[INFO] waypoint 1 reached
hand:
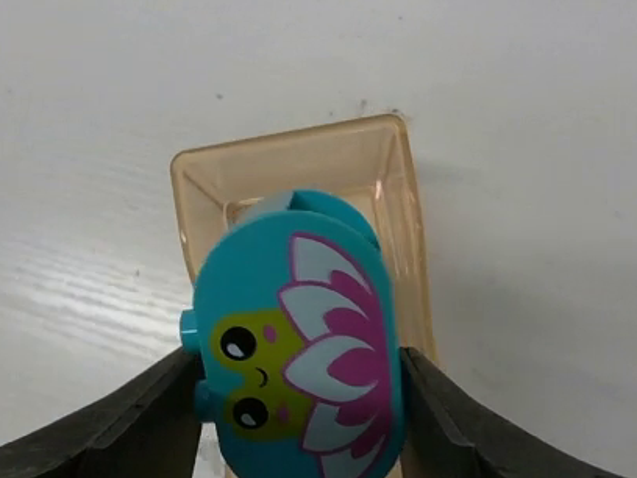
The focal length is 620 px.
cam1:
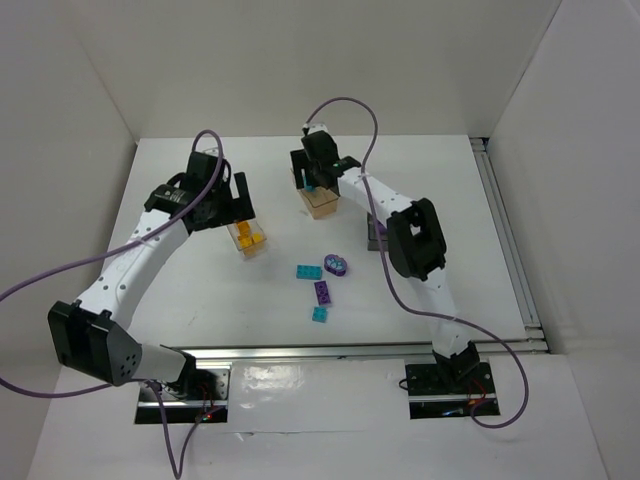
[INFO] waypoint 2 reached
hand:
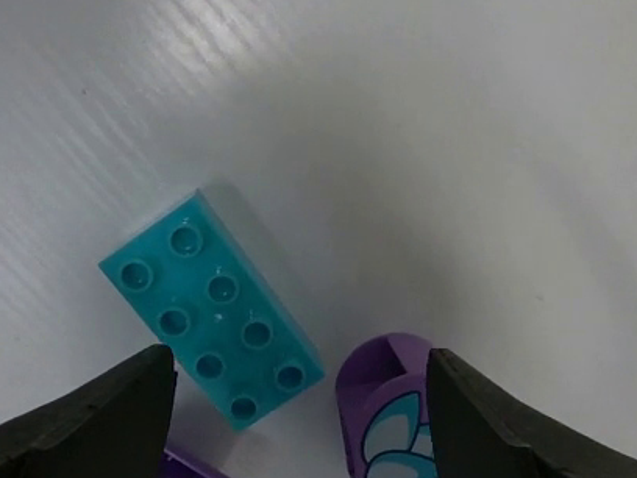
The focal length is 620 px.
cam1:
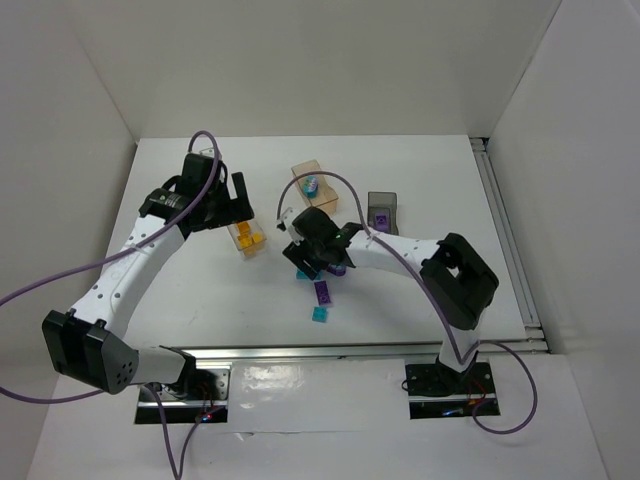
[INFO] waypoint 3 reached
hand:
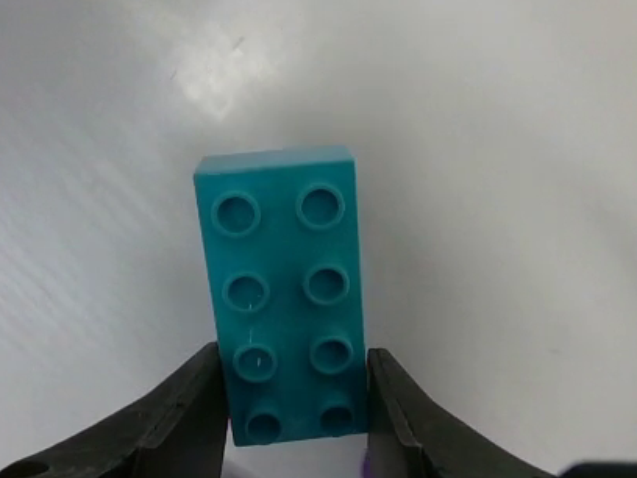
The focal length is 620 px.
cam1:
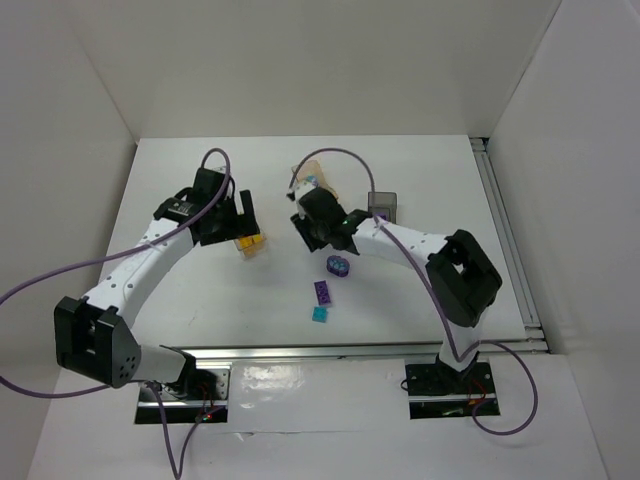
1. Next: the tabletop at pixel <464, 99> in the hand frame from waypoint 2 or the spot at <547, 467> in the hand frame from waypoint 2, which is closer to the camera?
The spot at <547, 467> in the hand frame from waypoint 2.
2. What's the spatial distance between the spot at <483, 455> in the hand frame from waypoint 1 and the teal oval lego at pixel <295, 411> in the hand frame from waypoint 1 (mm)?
50 mm.
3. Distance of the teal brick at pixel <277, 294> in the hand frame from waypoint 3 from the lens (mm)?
124 mm.
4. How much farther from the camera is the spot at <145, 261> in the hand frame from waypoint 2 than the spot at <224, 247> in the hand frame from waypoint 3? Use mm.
41 mm.
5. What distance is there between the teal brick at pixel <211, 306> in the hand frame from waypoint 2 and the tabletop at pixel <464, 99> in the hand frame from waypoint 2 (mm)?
94 mm.
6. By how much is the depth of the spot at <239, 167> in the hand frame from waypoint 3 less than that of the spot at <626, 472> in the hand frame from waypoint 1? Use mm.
128 mm.
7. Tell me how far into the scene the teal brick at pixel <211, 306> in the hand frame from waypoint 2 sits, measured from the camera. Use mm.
166 mm.
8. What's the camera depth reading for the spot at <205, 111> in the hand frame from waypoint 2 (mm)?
174 mm.
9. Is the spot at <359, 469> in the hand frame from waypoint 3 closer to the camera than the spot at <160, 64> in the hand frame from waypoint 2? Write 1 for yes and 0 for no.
0
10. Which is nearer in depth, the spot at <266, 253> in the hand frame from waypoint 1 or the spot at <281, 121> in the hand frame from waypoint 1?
The spot at <266, 253> in the hand frame from waypoint 1.
